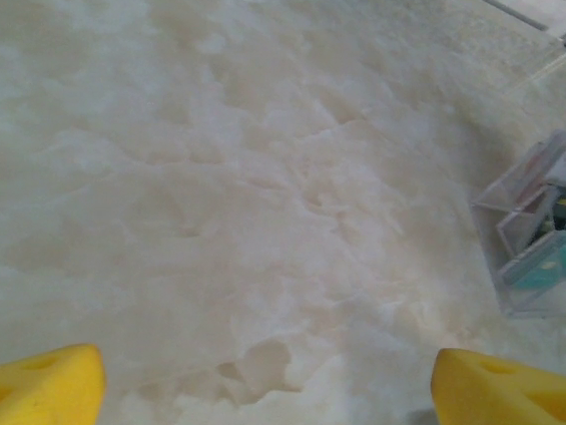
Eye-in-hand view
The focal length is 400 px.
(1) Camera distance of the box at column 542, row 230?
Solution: Close to 29.1 centimetres.
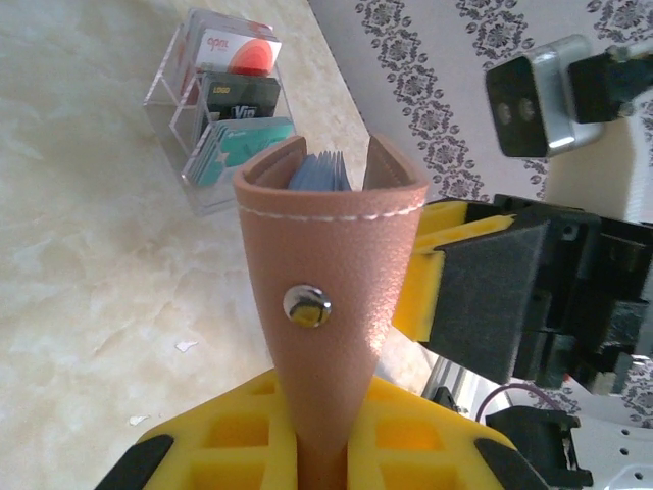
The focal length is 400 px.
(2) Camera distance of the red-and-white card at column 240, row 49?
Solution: Close to 29.8 centimetres.
